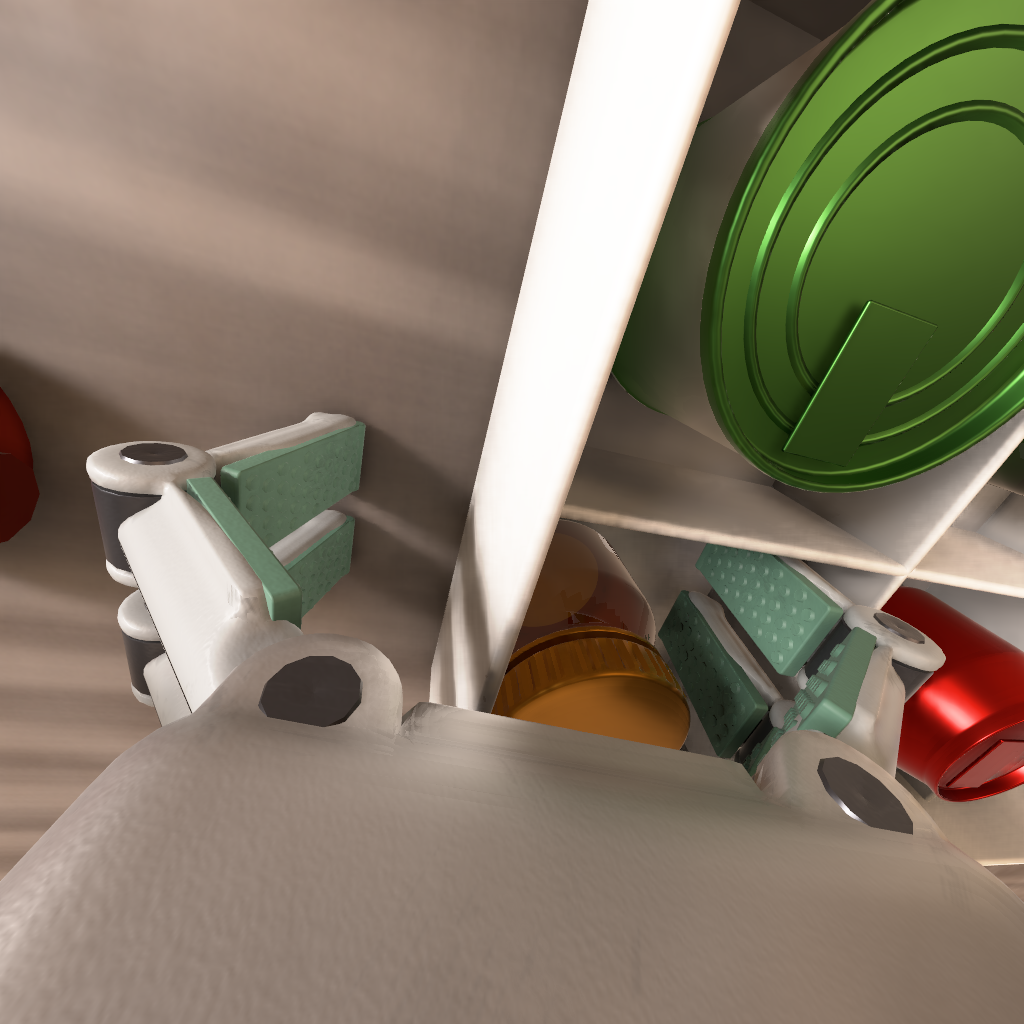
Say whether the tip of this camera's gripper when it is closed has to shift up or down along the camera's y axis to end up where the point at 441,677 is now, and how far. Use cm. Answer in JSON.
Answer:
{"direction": "down", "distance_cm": 4.2}

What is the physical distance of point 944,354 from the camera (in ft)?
0.22

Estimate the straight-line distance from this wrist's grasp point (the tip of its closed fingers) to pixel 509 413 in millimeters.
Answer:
51

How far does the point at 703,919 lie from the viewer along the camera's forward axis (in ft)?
0.09

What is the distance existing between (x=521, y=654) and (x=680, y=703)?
36 millimetres

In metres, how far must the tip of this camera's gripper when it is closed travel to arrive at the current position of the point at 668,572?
0.06

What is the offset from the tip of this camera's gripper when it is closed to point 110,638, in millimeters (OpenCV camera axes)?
(-139, 34, 6)

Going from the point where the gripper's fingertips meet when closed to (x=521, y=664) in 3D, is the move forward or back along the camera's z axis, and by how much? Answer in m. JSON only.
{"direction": "back", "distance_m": 0.040}

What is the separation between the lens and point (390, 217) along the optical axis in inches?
3.62

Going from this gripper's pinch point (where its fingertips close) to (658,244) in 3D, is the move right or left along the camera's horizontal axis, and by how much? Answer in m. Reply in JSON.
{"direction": "right", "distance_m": 0.022}

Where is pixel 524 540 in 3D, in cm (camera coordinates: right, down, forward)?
(0.2, 0.4, 5.8)

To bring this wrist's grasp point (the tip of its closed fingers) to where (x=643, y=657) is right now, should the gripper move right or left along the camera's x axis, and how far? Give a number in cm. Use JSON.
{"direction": "right", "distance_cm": 2.4}

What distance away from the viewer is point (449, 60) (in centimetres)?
8.1

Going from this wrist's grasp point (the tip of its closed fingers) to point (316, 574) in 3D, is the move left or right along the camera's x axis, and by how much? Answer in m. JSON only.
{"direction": "left", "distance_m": 0.057}

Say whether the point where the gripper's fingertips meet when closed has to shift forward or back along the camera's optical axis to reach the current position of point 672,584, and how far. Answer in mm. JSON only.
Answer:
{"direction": "forward", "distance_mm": 23}

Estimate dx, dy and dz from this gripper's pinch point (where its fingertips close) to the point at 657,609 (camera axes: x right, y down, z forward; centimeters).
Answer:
(5.3, 3.0, 2.8)

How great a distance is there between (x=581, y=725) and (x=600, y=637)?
1.9cm

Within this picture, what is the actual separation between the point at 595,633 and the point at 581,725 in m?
0.02

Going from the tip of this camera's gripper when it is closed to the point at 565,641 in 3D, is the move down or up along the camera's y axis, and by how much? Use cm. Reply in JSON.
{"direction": "down", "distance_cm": 2.1}

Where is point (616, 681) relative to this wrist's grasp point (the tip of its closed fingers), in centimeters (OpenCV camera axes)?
(1.7, 2.6, -4.8)
